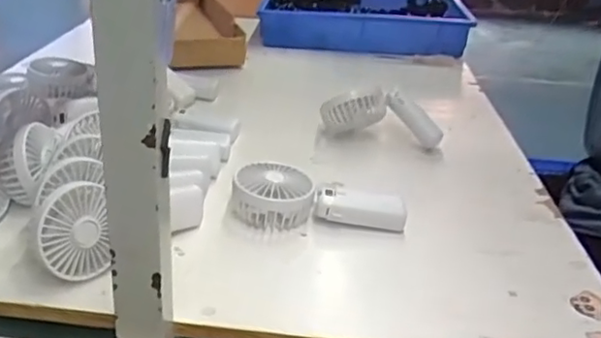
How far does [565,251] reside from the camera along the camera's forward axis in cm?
65.8

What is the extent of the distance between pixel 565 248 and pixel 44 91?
667 mm

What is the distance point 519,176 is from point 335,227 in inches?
11.09

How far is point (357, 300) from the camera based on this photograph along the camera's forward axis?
56.2cm

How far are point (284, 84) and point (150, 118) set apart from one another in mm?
782

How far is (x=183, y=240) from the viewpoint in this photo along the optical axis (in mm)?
624

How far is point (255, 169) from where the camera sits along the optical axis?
67.0cm

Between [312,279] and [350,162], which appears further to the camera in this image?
[350,162]

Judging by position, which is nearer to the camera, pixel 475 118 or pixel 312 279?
pixel 312 279

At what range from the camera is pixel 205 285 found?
1.852 ft

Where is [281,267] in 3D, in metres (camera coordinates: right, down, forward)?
(-0.021, 0.095, 0.609)

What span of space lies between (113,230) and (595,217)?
0.738 metres

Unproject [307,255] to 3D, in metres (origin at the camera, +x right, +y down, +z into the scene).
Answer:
(0.005, 0.085, 0.627)

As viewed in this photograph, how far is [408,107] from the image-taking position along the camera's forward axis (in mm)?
817

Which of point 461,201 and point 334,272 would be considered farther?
point 461,201

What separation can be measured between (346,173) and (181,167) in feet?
0.694

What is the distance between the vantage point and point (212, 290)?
560mm

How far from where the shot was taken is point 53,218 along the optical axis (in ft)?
1.702

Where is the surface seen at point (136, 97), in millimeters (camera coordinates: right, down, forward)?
(-105, -46, 385)

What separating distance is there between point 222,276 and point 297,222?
0.114 m

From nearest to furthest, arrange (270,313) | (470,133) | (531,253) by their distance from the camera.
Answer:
(270,313), (531,253), (470,133)

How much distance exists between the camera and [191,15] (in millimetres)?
1522

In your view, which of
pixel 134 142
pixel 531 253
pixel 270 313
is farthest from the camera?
pixel 531 253
